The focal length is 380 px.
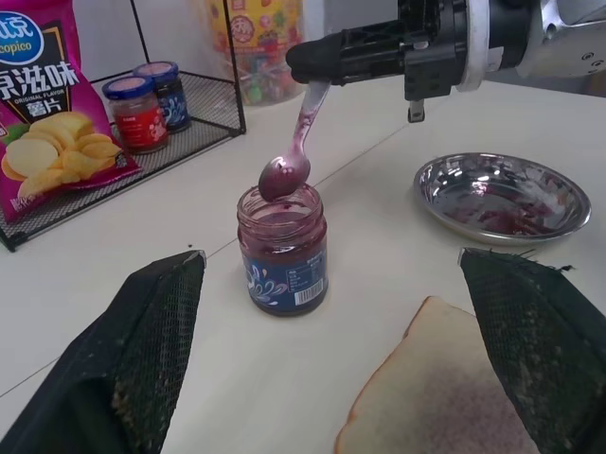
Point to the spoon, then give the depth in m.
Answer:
[292,152], 0.230 m

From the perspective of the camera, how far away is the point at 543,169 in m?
0.34

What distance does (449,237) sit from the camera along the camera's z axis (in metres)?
0.31

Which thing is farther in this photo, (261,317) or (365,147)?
(365,147)

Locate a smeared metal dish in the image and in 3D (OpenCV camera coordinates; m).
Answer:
(502, 196), at (0.182, -0.030, 0.344)

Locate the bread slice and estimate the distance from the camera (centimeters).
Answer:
(431,398), 19.5 centimeters

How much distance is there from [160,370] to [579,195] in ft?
1.15

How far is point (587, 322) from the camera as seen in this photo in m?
0.06

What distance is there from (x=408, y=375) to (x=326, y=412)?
0.163 feet

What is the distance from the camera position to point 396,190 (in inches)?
14.76

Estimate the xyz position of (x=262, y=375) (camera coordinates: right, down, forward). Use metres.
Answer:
(-0.024, 0.087, 0.225)

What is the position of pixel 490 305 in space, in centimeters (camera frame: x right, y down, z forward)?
(4.2, 1.7, 8.4)

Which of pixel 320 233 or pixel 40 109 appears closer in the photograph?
pixel 320 233

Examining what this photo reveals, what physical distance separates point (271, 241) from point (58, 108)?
0.877ft

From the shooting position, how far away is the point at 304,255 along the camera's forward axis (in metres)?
0.23

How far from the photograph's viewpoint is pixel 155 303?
6.8 centimetres

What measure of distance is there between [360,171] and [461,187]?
0.11 m

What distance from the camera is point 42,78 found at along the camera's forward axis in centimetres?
32.8

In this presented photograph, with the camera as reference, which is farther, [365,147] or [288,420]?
[365,147]

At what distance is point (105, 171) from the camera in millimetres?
401
